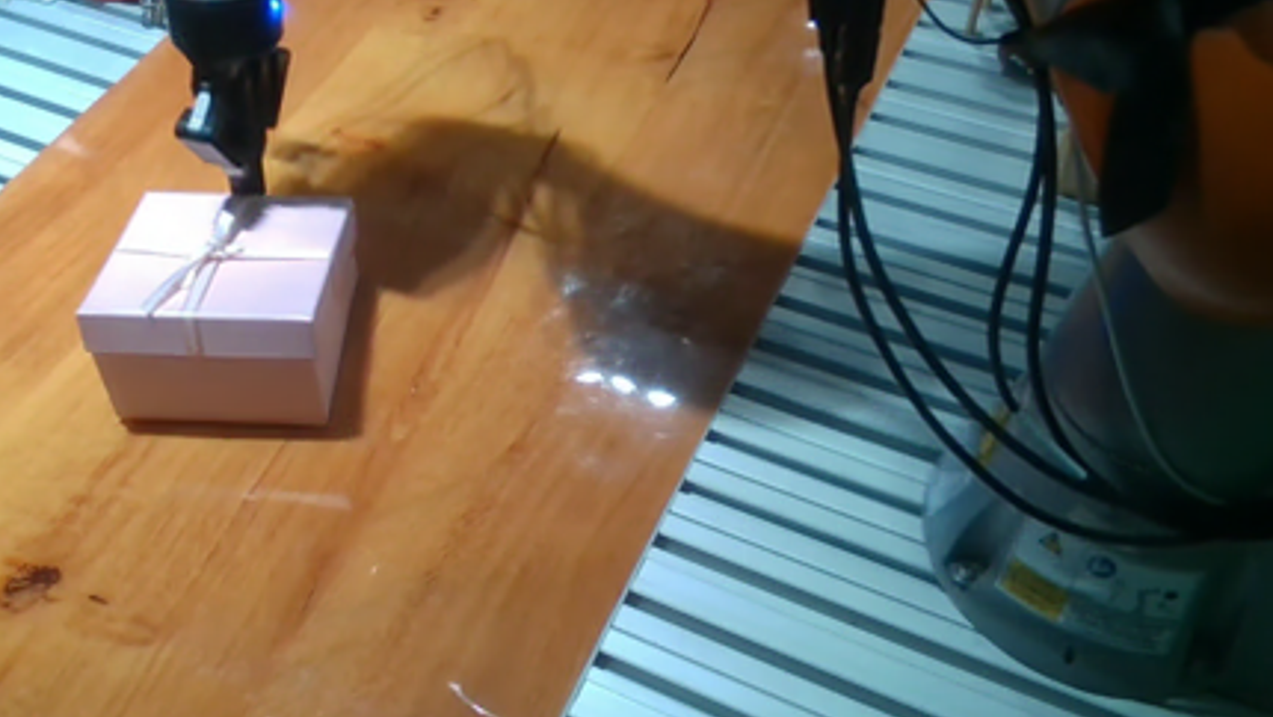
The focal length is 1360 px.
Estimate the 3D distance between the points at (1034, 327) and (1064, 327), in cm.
2.4
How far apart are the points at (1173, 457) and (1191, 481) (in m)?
0.01
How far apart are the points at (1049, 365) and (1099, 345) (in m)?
0.03
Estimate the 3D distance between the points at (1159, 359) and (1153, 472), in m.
0.06
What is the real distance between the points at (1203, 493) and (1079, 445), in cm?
6.0
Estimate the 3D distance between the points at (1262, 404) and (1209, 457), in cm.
3.5
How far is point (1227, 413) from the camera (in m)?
0.65
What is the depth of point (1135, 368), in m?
0.67
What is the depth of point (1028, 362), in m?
0.72
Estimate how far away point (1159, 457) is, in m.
0.66
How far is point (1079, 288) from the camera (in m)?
0.70
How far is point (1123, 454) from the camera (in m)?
0.67
